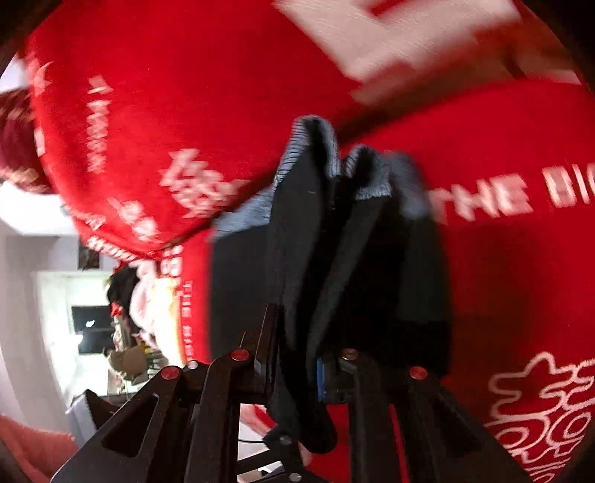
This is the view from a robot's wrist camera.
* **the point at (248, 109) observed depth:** 0.195 m.
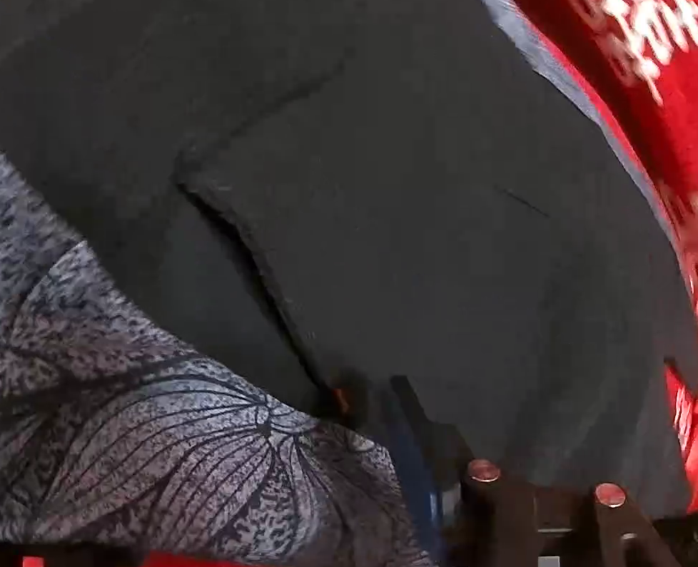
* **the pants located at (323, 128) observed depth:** 0.151 m.
